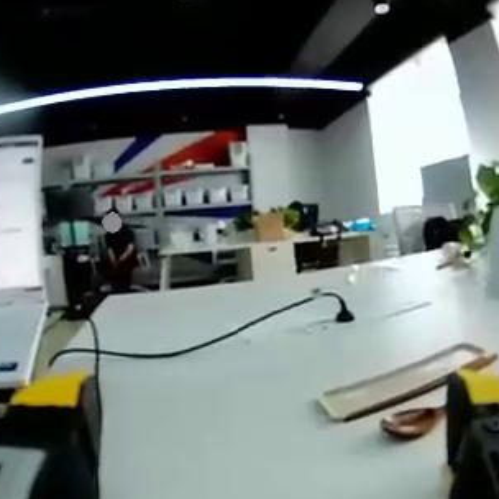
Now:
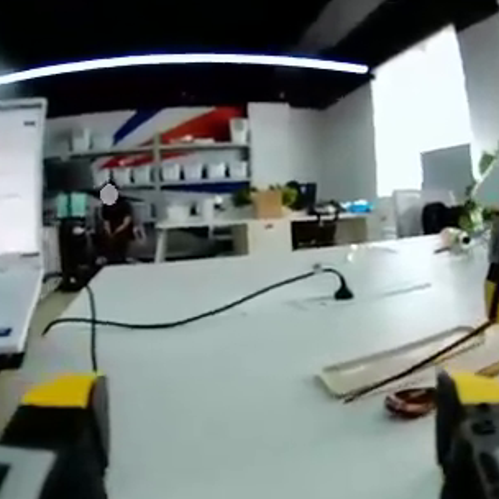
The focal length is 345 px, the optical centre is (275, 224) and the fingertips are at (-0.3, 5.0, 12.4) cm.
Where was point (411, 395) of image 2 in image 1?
[410, 417]
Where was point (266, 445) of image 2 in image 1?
[269, 469]
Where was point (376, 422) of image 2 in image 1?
[377, 445]
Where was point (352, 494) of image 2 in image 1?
out of view
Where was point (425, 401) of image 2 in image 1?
[425, 421]
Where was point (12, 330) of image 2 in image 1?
[18, 365]
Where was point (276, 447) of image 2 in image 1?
[278, 470]
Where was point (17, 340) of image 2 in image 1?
[23, 374]
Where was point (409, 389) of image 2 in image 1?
[408, 410]
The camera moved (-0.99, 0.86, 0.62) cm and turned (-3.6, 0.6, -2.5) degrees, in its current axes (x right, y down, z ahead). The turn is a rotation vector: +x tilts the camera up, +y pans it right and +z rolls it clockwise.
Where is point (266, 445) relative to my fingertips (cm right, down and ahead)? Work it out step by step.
In image 1: (269, 469)
Lens distortion: too large to triangulate
Estimated depth ≈ 23.6 cm
Right of the camera ≈ -0.7 cm
Down from the camera ≈ 17.9 cm
From the fingertips = (right, down, depth) − fingertips = (-0.7, 17.9, 23.6) − (-0.3, 5.0, 12.4) = (-0.4, 12.9, 11.2) cm
Would the fingertips close on that exact spot? no
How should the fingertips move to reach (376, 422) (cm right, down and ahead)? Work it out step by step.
In image 1: (377, 445)
Lens distortion: large, but it mostly cancels out here
Without the rotation = (377, 445) rotated by (3.6, -0.6, 2.5) degrees = (361, 419)
Shift in x = 361 − 376 = -15 px
Pixels from centre = 361 − 275 = 86 px
Depth = (focal length × move right − pixels from centre × move ahead) / shift = (345 × (-0.99) − 86 × 0.62) / (-15) = (-341.55 − 53.32) / (-15) = -394.87 / (-15) = 26.3 cm
Right of the camera ≈ 9.1 cm
Down from the camera ≈ 17.9 cm
From the fingertips = (right, down, depth) − fingertips = (9.1, 17.9, 26.3) − (-0.3, 5.0, 12.4) = (9.4, 12.9, 13.9) cm
Would the fingertips close on that exact spot? no
